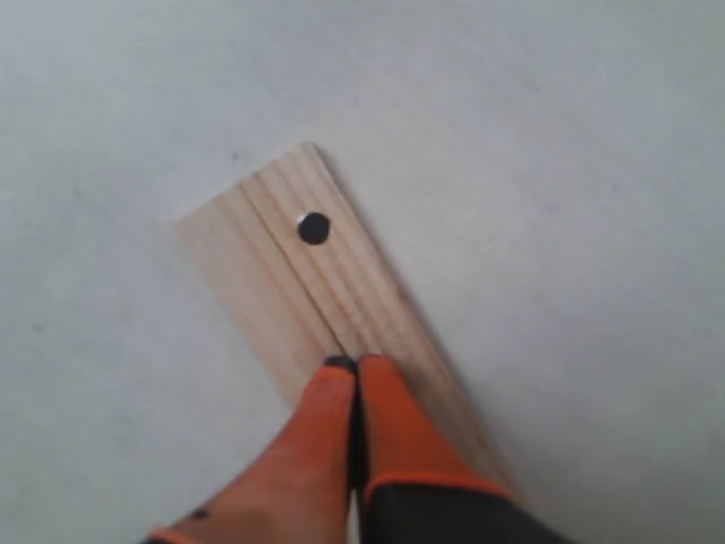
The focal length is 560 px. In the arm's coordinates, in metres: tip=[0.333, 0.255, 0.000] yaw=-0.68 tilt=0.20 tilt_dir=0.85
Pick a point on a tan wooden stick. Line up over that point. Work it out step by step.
Tan wooden stick: at (330, 295)
Spot straight below the gripper: (357, 373)
Offset right in the image ~ -0.007 m
Offset up in the image ~ 0.020 m
Image right, in the arm's axes = (cos(yaw), sin(yaw)) = (cos(-0.68), sin(-0.68)) = (0.778, -0.629)
Image up, in the arm's axes = (-sin(yaw), cos(yaw)) = (0.629, 0.778)
Move = offset right * image right + offset up * image up = -0.007 * (0.778, -0.629) + 0.020 * (0.629, 0.778) = (0.007, 0.020) m
New position = tip + move = (0.333, 0.255) + (0.007, 0.020) = (0.340, 0.275) m
Length of the move = sqrt(0.007**2 + 0.020**2) = 0.021 m
Lined up before the move (within 0.02 m)? 0.021 >= 0.02, so no
